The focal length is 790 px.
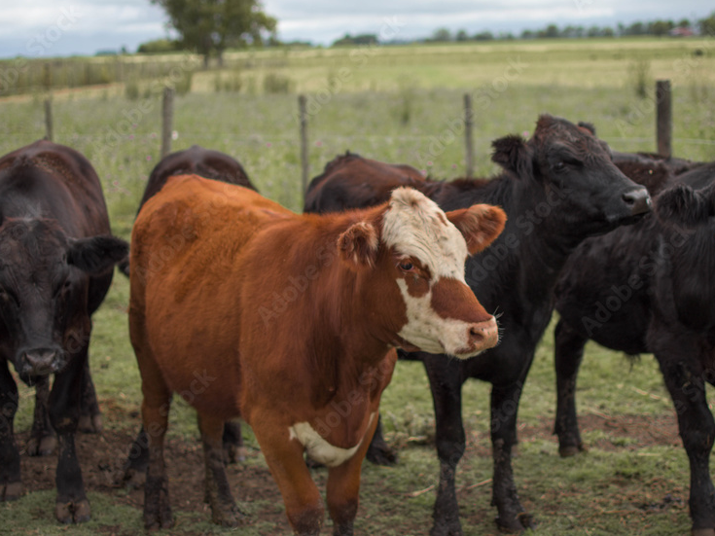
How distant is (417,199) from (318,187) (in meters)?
3.17

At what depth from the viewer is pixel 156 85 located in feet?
103

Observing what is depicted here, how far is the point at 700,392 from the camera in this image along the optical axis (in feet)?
14.5

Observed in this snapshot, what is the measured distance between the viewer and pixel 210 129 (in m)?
22.2

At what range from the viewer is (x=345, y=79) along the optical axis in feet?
147

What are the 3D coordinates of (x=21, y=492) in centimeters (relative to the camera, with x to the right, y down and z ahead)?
(-215, 145, 520)

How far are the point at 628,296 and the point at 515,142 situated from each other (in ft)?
4.44

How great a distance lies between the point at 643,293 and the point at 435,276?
7.61ft

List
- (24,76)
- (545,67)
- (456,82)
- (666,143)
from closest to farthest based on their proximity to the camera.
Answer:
(666,143)
(24,76)
(456,82)
(545,67)

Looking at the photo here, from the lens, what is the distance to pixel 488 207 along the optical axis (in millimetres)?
3552

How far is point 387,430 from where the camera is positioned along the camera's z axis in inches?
251

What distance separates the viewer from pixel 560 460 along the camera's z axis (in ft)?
18.4

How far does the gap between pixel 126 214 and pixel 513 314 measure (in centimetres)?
1024

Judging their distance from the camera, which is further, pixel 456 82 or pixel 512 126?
pixel 456 82

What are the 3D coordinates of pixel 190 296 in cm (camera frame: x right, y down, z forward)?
(-90, 15, 429)

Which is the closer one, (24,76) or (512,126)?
(512,126)

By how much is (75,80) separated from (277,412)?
126ft

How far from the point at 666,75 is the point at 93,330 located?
92.6 ft

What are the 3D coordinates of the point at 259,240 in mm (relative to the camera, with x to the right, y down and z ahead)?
(-516, -144, 4187)

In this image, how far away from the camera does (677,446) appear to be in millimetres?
5728

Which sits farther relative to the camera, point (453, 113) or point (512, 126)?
point (453, 113)

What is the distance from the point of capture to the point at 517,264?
4.56 m

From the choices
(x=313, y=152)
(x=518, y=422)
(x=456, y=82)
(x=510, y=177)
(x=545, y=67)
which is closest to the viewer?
(x=510, y=177)
